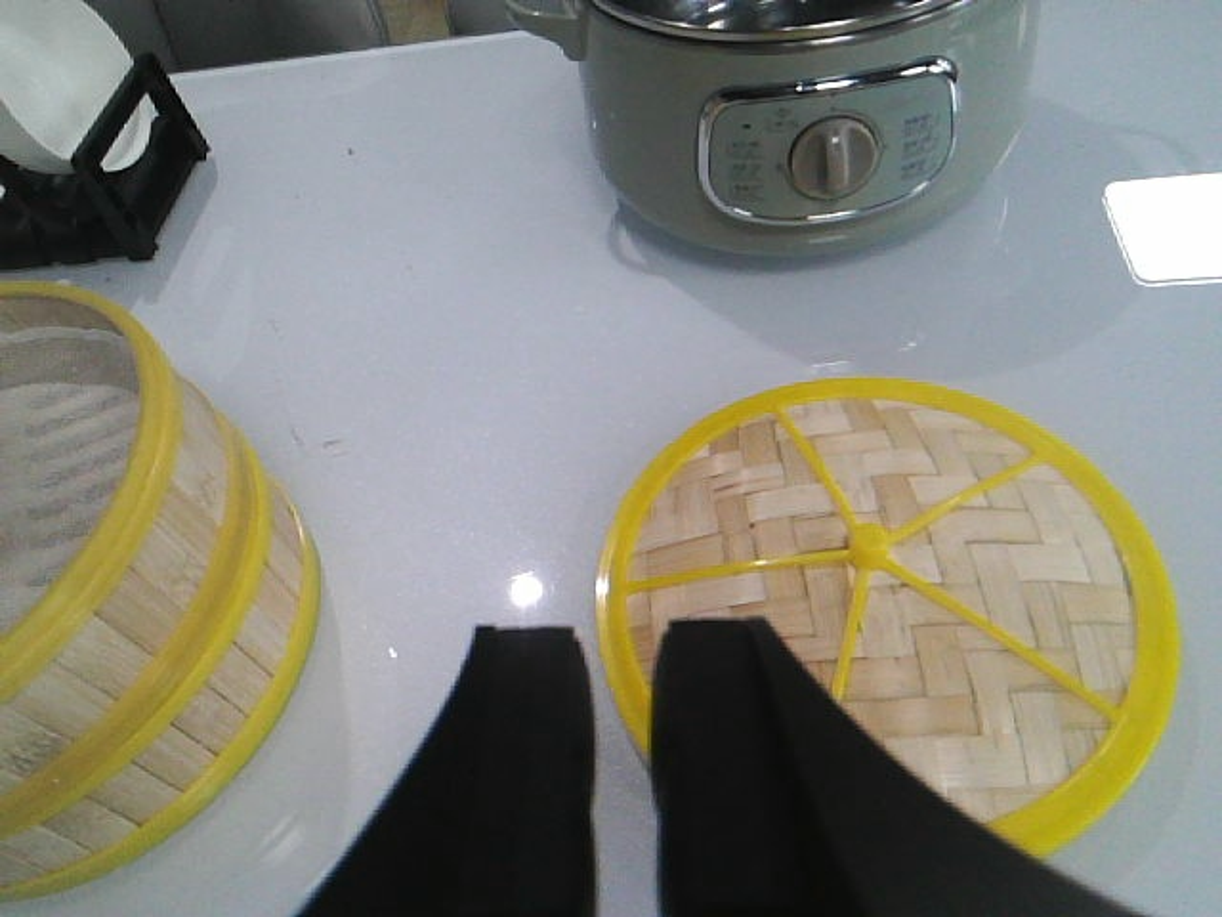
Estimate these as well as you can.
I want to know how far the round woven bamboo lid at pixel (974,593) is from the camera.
Approximately 35.4 cm.

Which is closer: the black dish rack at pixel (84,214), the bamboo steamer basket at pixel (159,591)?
The bamboo steamer basket sits closer.

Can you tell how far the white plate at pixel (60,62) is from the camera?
61.2 cm, roughly.

